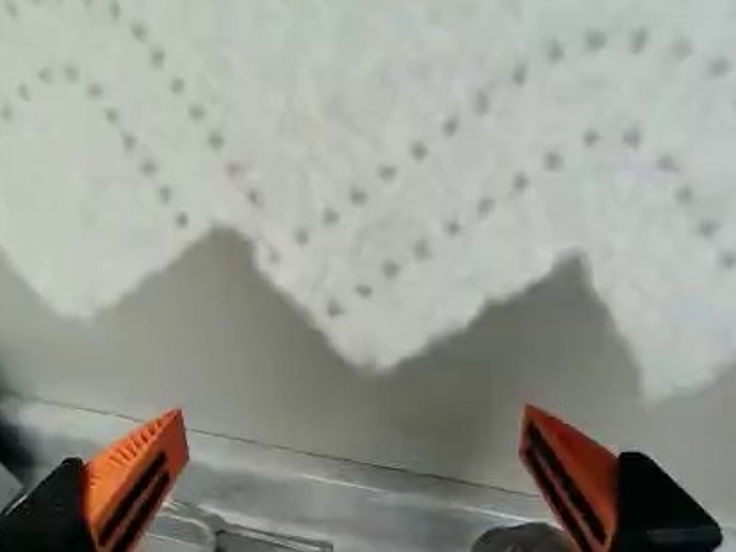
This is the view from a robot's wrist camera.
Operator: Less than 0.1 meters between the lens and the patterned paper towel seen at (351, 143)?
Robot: Nope.
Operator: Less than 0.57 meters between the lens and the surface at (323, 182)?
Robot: Yep.
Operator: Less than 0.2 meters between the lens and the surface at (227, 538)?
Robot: Nope.
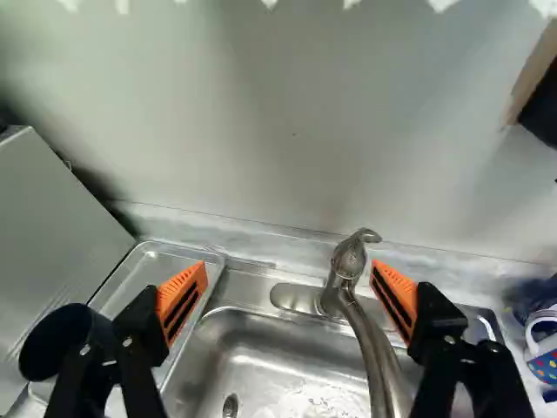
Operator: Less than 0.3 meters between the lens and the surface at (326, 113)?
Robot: Yep.
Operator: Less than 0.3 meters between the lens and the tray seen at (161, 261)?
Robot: Nope.
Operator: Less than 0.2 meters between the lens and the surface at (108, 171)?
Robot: Nope.
